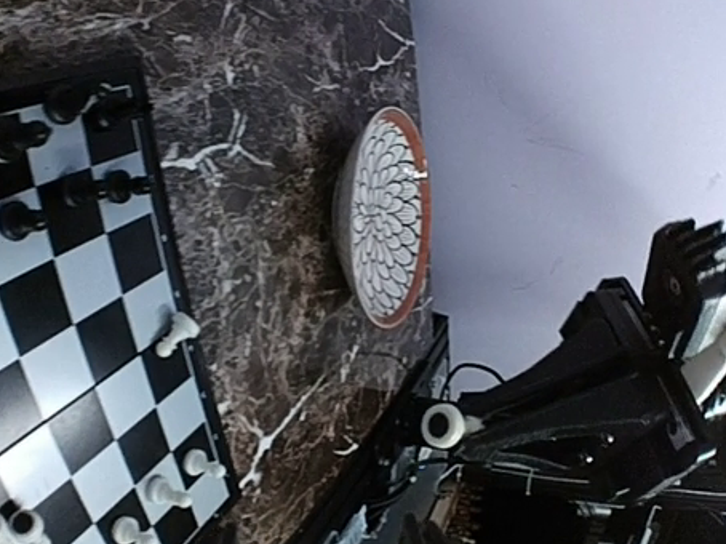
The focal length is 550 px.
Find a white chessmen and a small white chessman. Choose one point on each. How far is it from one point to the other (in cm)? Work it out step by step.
White chessmen: at (183, 325), depth ≈ 27.6 cm
Small white chessman: at (160, 493), depth ≈ 26.7 cm
Gap across the image ≈ 9.1 cm
Depth gap = 27.6 − 26.7 = 0.9 cm
Distance = √(gap across the image² + depth gap²) = √(9.1² + 0.9²) = 9.1 cm
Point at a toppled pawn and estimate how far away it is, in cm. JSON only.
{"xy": [19, 221], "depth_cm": 19.0}
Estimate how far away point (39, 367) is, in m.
0.21
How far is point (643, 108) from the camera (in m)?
0.60
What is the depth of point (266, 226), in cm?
38.7
